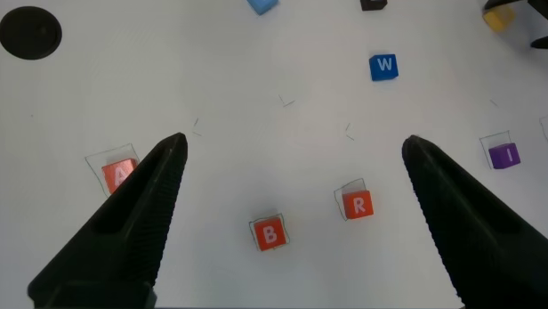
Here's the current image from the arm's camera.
[request] How far is pixel (x=516, y=48) from me, looking through this camera in mm? Digits only.
[reply] 427
[request] Checking: how far is pixel (x=195, y=23) from my camera right now in mm? Digits only.
[reply] 334
[request] how far away is pixel (x=125, y=79) from the camera in this shot
Use mm. Digits only.
[reply] 314
[request] What's the distance from my viewpoint to pixel (x=490, y=147) in mm? Digits only.
[reply] 404
